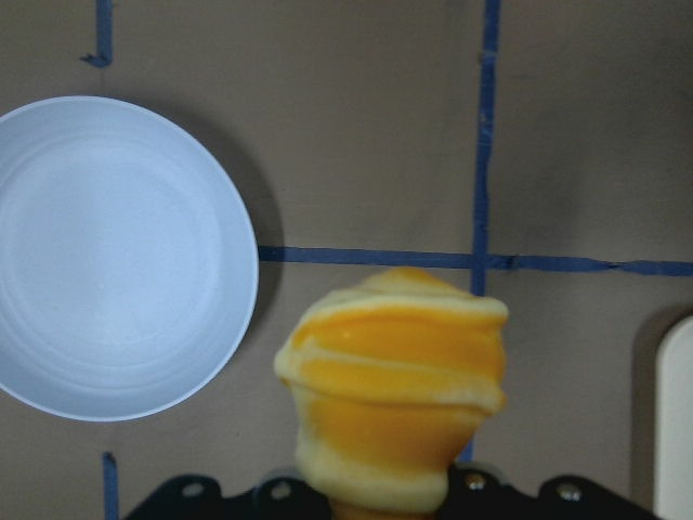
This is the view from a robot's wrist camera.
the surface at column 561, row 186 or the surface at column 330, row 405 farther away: The surface at column 561, row 186
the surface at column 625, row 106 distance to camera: 32.5 cm
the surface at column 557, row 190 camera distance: 33.1 cm
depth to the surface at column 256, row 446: 34.8 cm
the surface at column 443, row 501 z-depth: 10.7 cm
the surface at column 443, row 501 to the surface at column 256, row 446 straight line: 26.7 cm
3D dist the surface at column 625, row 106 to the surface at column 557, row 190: 6.8 cm
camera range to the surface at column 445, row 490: 11.1 cm
